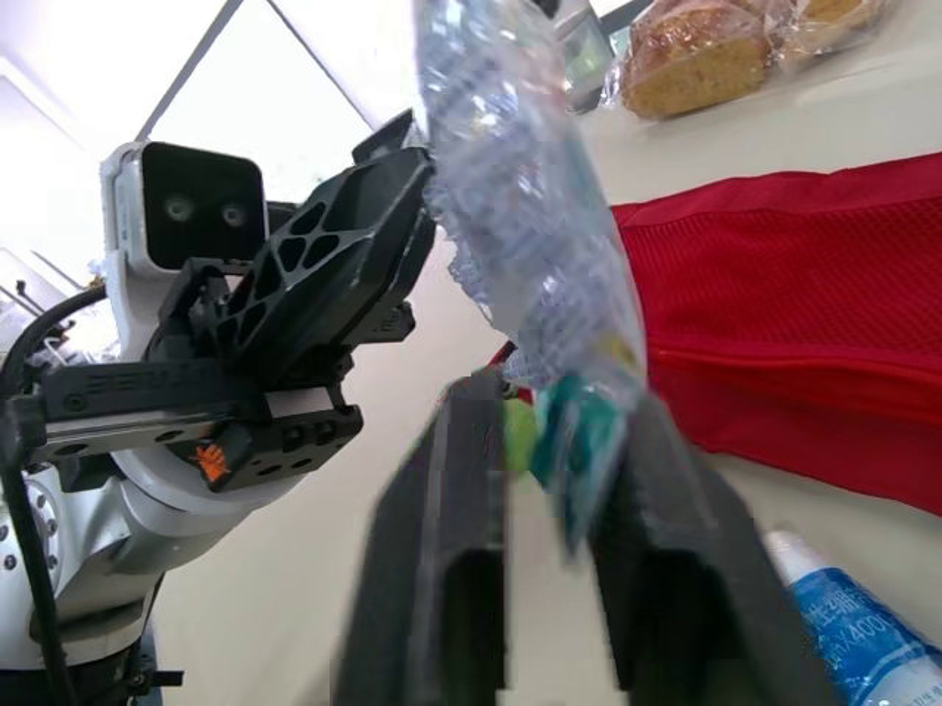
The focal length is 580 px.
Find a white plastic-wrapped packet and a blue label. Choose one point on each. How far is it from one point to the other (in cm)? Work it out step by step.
White plastic-wrapped packet: at (515, 191), depth ~ 8.2 cm
Blue label: at (864, 640), depth ~ 15.1 cm
Offset across the image ~ 14.0 cm
Depth offset = 15.1 - 8.2 = 6.9 cm
Total distance = sqrt(offset across the image**2 + depth offset**2) = sqrt(14.0**2 + 6.9**2) = 15.6 cm
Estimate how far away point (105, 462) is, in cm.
17.2
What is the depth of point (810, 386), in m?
0.233
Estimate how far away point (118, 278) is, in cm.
17.7
